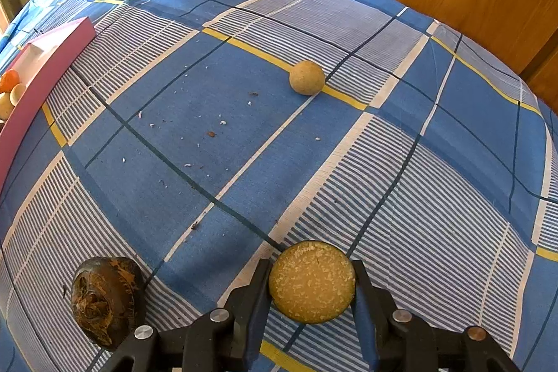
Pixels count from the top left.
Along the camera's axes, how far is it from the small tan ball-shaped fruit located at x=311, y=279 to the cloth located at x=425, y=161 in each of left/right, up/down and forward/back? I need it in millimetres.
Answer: right by 76 millimetres; up by 56 millimetres; forward by 59 millimetres
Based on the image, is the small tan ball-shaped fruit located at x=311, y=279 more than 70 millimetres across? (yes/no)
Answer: no
